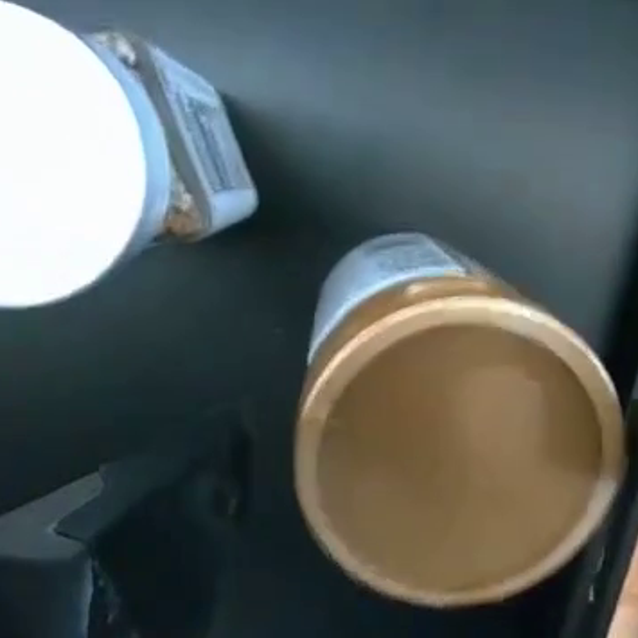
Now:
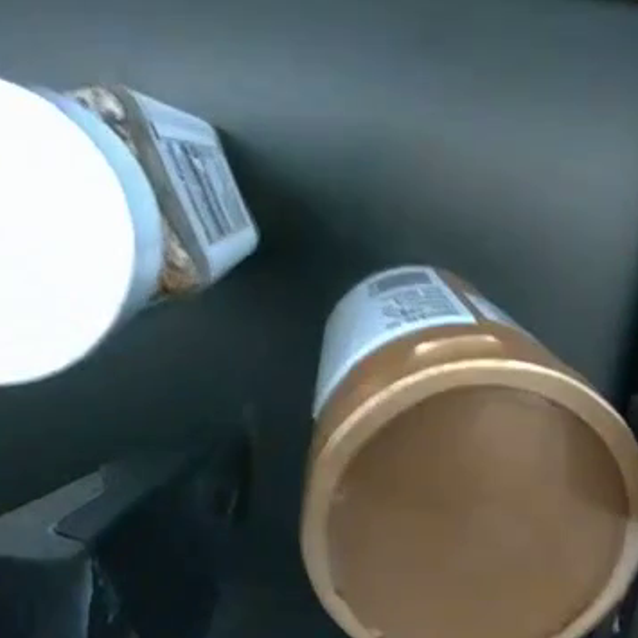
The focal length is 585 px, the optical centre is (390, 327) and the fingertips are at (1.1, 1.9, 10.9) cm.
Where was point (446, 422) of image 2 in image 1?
[432, 358]
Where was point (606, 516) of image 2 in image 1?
[578, 467]
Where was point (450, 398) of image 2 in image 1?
[436, 335]
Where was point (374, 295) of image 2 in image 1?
[369, 254]
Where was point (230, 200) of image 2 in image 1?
[233, 160]
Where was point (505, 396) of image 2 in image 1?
[489, 335]
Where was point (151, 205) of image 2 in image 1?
[164, 143]
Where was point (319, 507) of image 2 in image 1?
[311, 436]
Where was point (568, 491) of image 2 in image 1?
[543, 437]
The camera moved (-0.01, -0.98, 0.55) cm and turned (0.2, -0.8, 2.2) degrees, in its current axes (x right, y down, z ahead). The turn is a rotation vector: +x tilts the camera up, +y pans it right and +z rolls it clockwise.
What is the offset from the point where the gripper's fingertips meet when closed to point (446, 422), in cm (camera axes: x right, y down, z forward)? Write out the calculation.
Match in image 1: (432, 358)
Lens distortion: small
Without the rotation = (432, 358) rotated by (-0.2, 0.8, -2.2) degrees = (441, 358)
Parallax in y = 358 - 422 = -64 px
Pixels from centre = 358 - 327 = 31 px
Depth = (focal length × move down - pixels from centre × move ahead) / parallax = (585 × (-0.98) - 31 × 0.55) / (-64) = (-573.3 - 17.05) / (-64) = -590.35 / (-64) = 9.2 cm
Right of the camera = (x - centre x) × depth / focal length = (446 - 390) × 9.2 / 585 = 0.9 cm
Down from the camera = (y - centre y) × depth / focal length = (422 - 327) × 9.2 / 585 = 1.5 cm
Offset = (right, down, depth) - fingertips = (0.9, 1.5, 9.2) - (1.1, 1.9, 10.9) = (-0.2, -0.4, -1.7) cm
Is that point where the fingertips would close? yes
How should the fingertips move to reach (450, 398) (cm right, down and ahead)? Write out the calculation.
Match in image 1: (436, 335)
Lens distortion: small
Without the rotation = (436, 335) rotated by (-0.2, 0.8, -2.2) degrees = (445, 335)
Parallax in y = 335 - 398 = -63 px
Pixels from centre = 335 - 327 = 8 px
Depth = (focal length × move down - pixels from centre × move ahead) / parallax = (585 × (-0.98) - 8 × 0.55) / (-63) = (-573.3 - 4.4) / (-63) = -577.7 / (-63) = 9.2 cm
Right of the camera = (x - centre x) × depth / focal length = (450 - 390) × 9.2 / 585 = 0.9 cm
Down from the camera = (y - centre y) × depth / focal length = (398 - 327) × 9.2 / 585 = 1.1 cm
Offset = (right, down, depth) - fingertips = (0.9, 1.1, 9.2) - (1.1, 1.9, 10.9) = (-0.2, -0.8, -1.7) cm
Is that point where the fingertips would close? maybe
